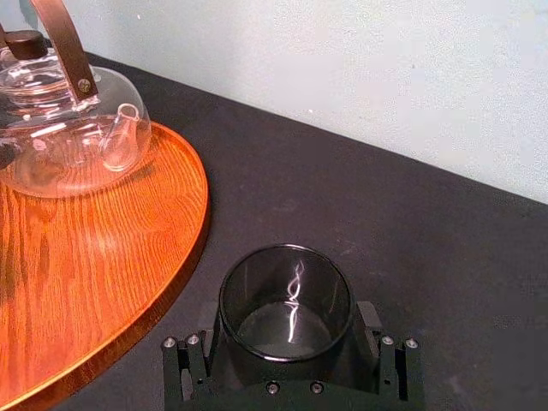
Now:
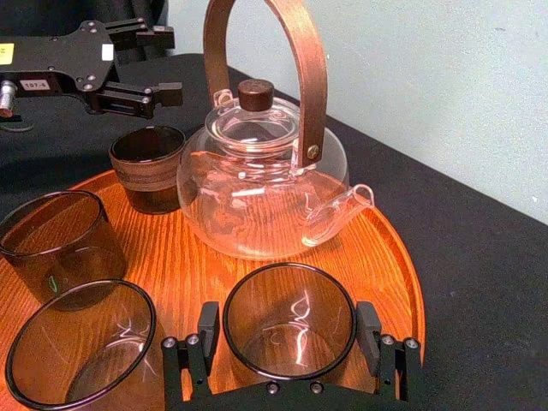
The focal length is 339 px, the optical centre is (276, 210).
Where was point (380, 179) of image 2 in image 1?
[195, 118]
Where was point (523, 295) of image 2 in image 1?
[292, 176]
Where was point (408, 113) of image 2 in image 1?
[212, 58]
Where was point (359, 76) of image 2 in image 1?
[166, 31]
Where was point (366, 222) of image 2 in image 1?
[176, 150]
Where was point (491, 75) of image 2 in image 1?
[253, 15]
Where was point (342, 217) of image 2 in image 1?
[127, 138]
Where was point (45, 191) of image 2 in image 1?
out of view
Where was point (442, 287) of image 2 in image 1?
[234, 184]
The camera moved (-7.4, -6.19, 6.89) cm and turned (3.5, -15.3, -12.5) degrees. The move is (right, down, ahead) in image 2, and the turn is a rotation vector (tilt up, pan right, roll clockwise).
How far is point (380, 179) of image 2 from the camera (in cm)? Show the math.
Match in image 1: (195, 118)
Lens distortion: small
Without the rotation = (195, 118) rotated by (-3.5, 15.3, 12.5) degrees = (306, 136)
Parallax in x = 306 - 380 = -74 px
Pixels from centre = 306 - 276 = 30 px
Depth = (focal length * move right - pixels from centre * move ahead) / parallax = (339 * (-7.4) - 30 * 6.89) / (-74) = (-2508.6 - 206.7) / (-74) = -2715.3 / (-74) = 36.7 cm
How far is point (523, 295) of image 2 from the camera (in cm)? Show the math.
Match in image 1: (292, 176)
Lens distortion: small
Without the rotation = (292, 176) rotated by (-3.5, 15.3, 12.5) degrees = (390, 210)
Parallax in x = 390 - 523 = -133 px
Pixels from centre = 390 - 276 = 114 px
Depth = (focal length * move right - pixels from centre * move ahead) / parallax = (339 * (-7.4) - 114 * 6.89) / (-133) = (-2508.6 - 785.46) / (-133) = -3294.06 / (-133) = 24.8 cm
